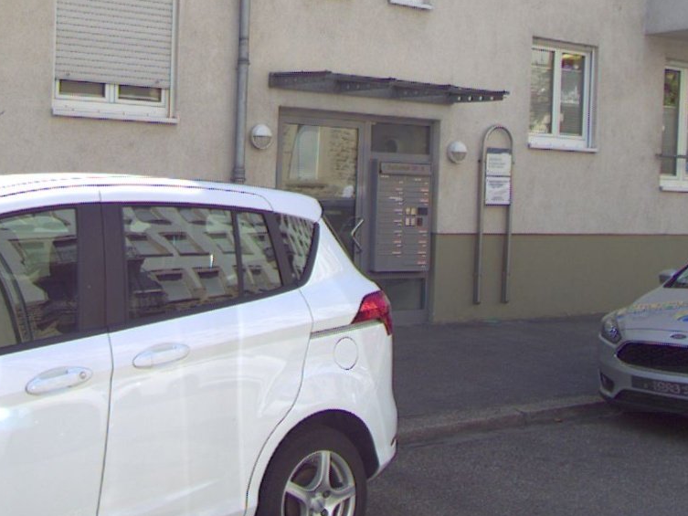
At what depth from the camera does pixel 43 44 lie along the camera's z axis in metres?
7.27

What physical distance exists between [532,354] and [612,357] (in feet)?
7.07

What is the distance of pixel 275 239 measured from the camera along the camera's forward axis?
3757 millimetres

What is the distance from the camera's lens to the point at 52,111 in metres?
7.42

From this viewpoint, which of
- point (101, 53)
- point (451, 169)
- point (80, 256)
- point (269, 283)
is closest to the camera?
point (80, 256)

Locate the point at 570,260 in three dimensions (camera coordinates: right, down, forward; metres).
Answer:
(2.73, 0.01, 12.10)

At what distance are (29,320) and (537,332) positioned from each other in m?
7.48

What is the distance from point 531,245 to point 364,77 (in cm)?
368

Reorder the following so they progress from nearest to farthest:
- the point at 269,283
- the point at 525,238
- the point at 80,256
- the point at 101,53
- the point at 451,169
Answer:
the point at 80,256, the point at 269,283, the point at 101,53, the point at 451,169, the point at 525,238

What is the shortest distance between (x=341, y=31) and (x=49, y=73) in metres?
3.27

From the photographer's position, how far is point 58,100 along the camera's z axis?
24.7 ft

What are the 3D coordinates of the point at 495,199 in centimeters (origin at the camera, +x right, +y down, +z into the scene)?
(169, -67, 1104)

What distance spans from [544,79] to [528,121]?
0.52 metres

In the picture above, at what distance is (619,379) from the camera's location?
22.1 feet

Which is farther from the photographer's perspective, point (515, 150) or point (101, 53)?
point (515, 150)

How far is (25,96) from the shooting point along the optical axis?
723 centimetres

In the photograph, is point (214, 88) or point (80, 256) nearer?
point (80, 256)

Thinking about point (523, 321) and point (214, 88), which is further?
point (523, 321)

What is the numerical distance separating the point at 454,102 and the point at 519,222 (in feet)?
5.70

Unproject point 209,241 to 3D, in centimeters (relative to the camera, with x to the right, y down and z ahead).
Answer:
(-63, -7, 416)

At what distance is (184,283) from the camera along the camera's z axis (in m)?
4.25

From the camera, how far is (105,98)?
25.7ft

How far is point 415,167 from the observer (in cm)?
1023
